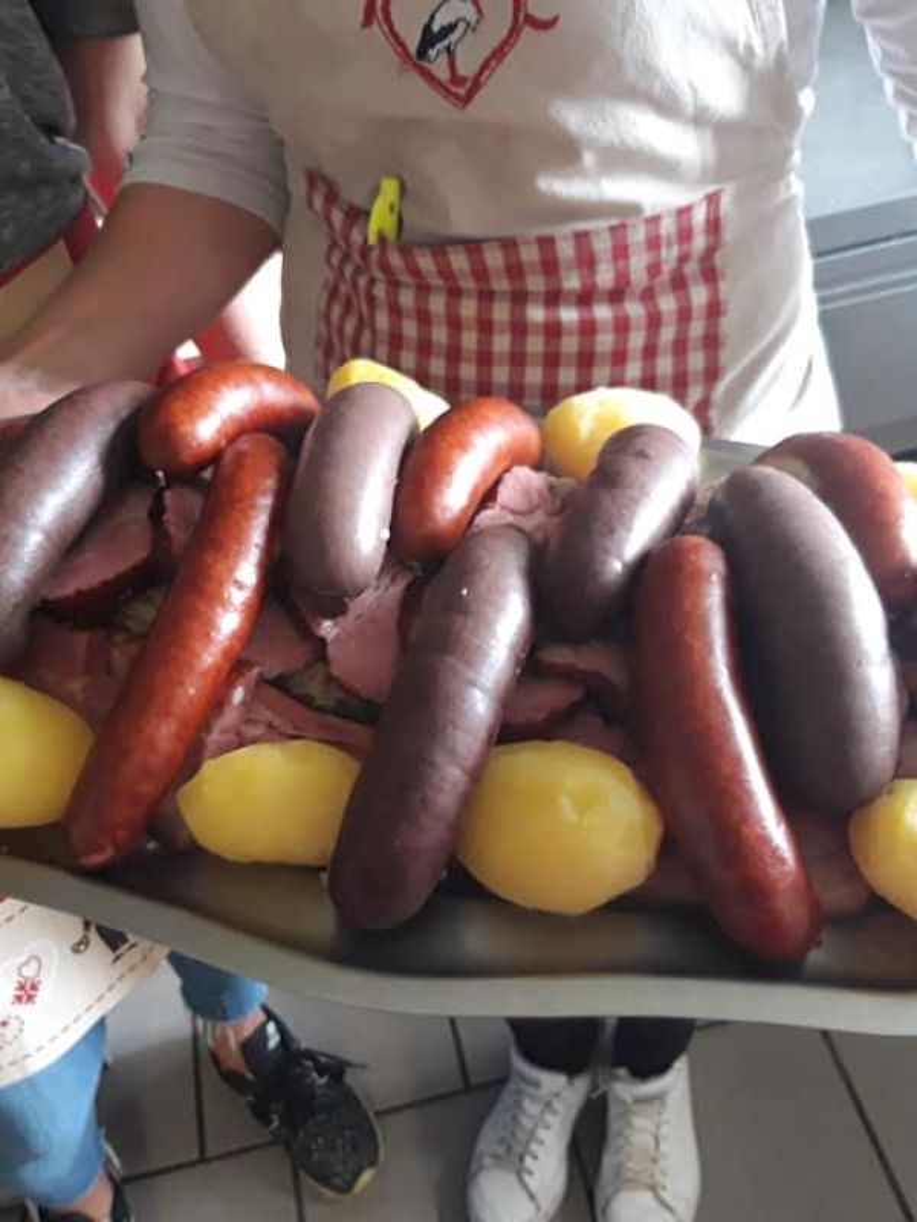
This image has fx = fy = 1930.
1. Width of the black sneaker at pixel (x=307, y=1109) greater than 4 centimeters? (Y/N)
Y
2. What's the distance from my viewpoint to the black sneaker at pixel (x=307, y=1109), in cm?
The depth is 193.5 centimeters.
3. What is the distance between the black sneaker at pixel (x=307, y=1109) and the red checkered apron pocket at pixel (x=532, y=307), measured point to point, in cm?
Looks like 87.5 centimeters.
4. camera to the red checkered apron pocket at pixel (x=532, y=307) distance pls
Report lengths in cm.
It's roughly 151.2 centimeters from the lens.
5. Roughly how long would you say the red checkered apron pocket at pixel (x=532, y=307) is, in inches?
Looks like 12.4 inches.
